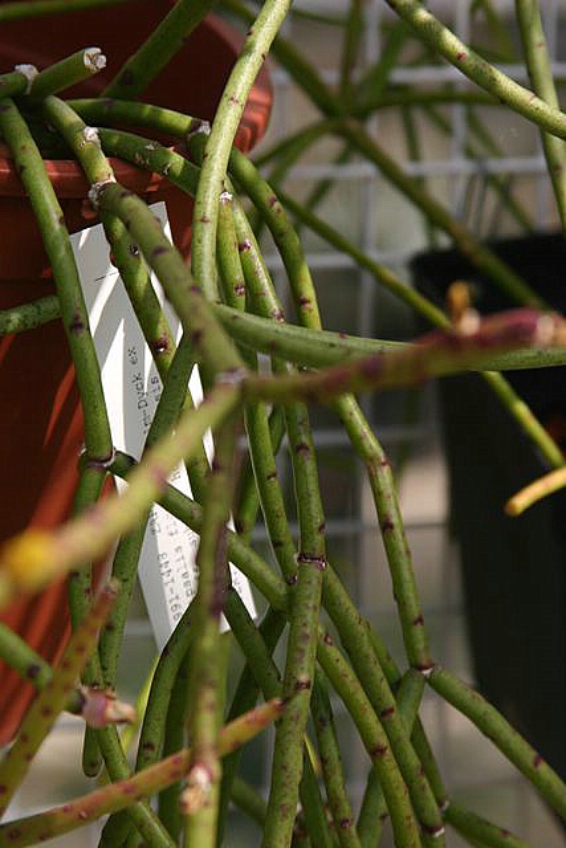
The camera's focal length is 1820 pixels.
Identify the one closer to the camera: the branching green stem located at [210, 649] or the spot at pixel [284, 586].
The branching green stem located at [210, 649]
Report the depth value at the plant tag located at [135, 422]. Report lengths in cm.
56.7 centimetres
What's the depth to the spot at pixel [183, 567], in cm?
58.4 centimetres
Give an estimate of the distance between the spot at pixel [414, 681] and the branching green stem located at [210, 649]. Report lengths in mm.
177 millimetres
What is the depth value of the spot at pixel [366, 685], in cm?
52.7 centimetres
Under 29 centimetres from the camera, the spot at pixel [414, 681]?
No
